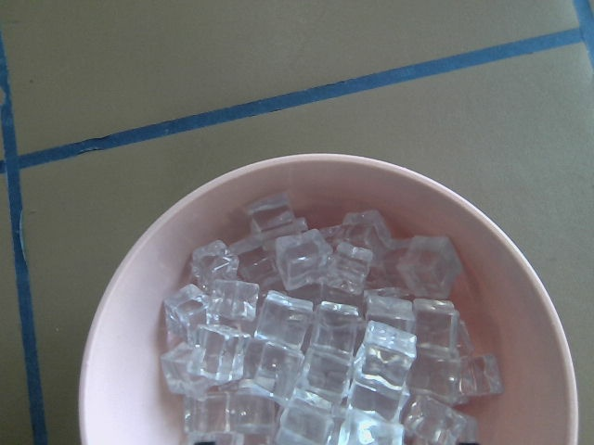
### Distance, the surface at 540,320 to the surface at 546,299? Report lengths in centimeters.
roughly 1.1 centimeters

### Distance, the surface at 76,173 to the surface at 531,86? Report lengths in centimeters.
roughly 31.4 centimeters

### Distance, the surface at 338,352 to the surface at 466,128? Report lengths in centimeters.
roughly 17.0 centimeters

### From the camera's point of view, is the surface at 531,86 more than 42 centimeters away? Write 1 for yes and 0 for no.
0

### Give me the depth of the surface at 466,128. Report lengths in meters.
About 0.282 meters.

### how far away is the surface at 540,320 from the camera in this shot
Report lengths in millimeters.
It's about 178 millimeters away.

